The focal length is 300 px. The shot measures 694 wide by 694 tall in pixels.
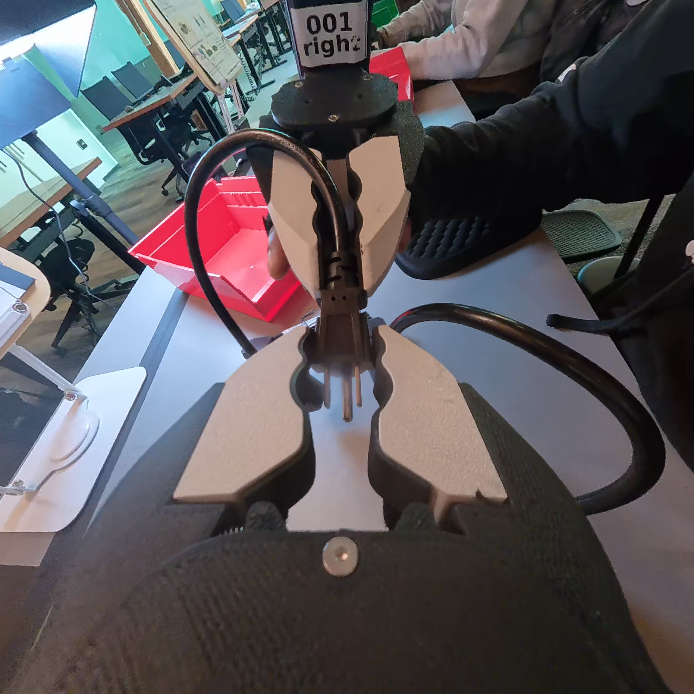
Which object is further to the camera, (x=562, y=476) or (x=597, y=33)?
(x=597, y=33)

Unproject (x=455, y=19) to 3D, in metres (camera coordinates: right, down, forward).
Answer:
(0.304, -0.917, 0.860)

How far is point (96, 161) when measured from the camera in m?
1.725

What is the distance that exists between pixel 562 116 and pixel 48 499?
733 millimetres

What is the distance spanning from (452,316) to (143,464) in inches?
4.74

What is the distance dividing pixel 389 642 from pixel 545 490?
0.045m

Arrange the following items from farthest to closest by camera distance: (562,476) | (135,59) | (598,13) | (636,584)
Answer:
(135,59) > (598,13) > (562,476) > (636,584)

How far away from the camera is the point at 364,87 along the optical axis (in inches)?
6.87

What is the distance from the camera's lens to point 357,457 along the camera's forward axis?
28.4 centimetres

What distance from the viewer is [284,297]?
0.436 meters

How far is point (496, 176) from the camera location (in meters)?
0.324

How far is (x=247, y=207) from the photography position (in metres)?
0.572

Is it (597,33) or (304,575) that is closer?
(304,575)

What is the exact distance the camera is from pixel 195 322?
0.503 meters

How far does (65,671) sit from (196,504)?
0.025 m

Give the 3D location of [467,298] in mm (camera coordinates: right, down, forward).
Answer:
(138, -55, 350)

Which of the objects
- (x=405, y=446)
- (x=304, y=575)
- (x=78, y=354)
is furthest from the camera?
(x=78, y=354)

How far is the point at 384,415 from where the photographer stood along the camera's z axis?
0.082 m

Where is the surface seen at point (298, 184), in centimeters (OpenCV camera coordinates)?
(-2.4, -7.9, 14.8)

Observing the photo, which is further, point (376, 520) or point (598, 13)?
point (598, 13)

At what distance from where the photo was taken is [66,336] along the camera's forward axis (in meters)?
2.181

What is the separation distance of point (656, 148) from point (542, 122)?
101mm

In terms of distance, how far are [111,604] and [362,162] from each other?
0.177 meters
